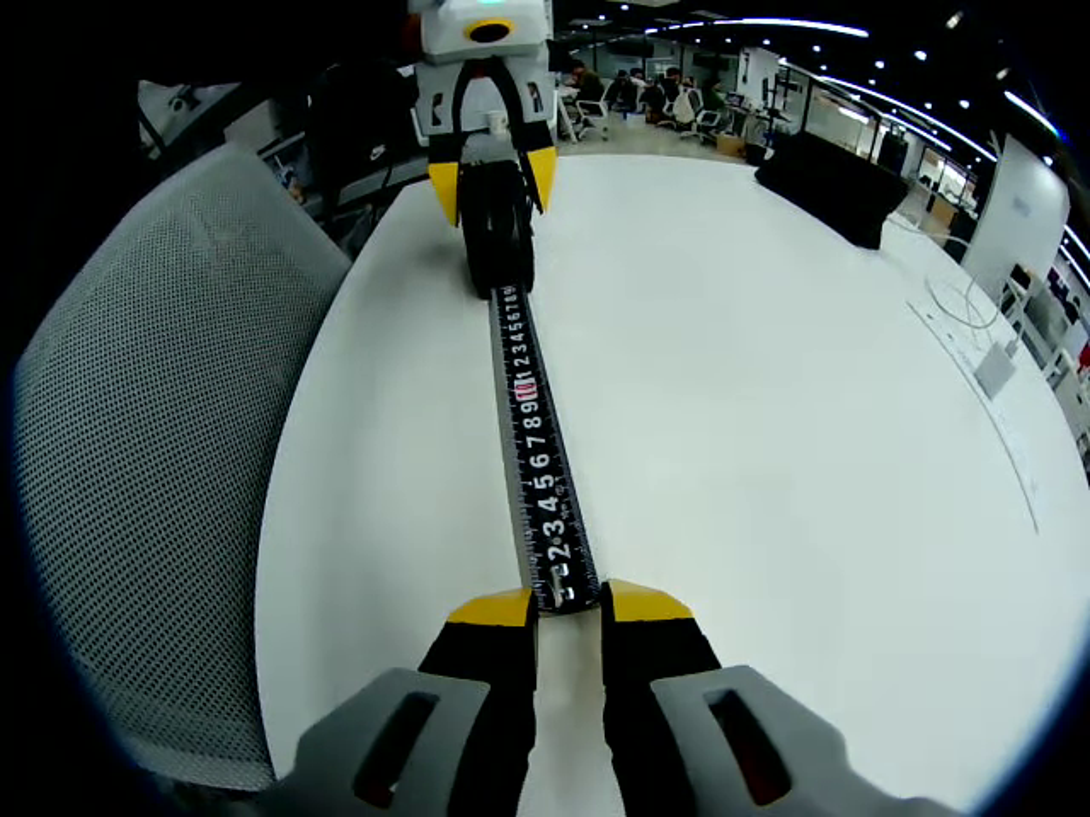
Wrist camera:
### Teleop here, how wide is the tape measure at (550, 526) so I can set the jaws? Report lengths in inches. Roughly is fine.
1

